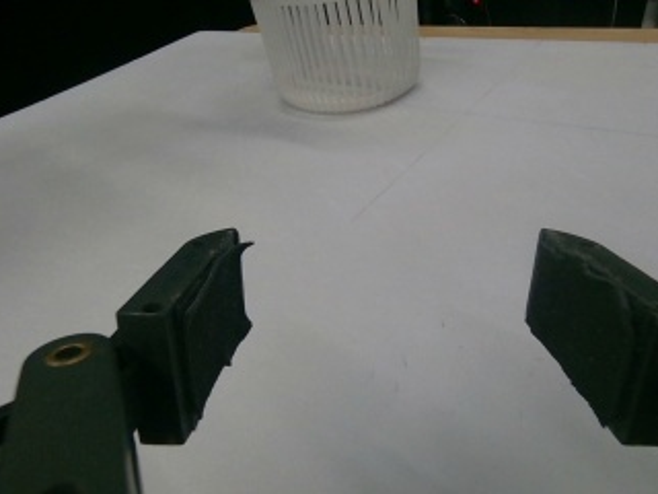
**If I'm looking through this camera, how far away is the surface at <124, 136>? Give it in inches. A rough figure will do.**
16

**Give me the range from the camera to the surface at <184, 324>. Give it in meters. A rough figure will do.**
0.07

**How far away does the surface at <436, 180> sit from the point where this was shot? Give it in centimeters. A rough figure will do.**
25

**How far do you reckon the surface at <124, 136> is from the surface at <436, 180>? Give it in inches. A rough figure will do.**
12

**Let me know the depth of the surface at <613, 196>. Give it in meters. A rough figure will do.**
0.21

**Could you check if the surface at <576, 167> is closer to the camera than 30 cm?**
Yes.

